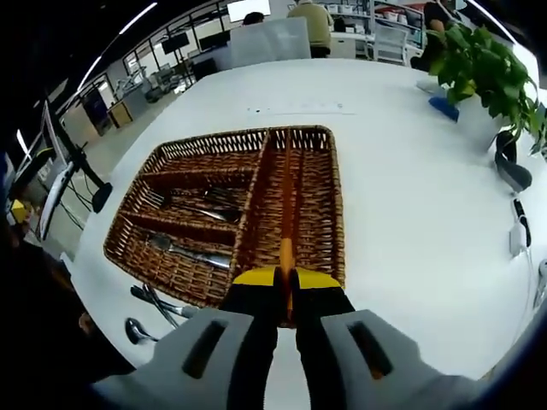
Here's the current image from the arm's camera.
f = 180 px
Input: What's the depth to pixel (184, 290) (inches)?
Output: Roughly 7.0 inches.
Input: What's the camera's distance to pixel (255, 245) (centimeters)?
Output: It's 20.4 centimeters away.
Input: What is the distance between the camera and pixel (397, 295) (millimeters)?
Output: The camera is 143 millimeters from pixel (397, 295).
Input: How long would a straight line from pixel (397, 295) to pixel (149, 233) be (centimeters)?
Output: About 36.2 centimeters.
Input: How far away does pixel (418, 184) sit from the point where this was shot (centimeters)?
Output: About 23.2 centimeters from the camera.
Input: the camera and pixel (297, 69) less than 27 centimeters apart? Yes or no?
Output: no
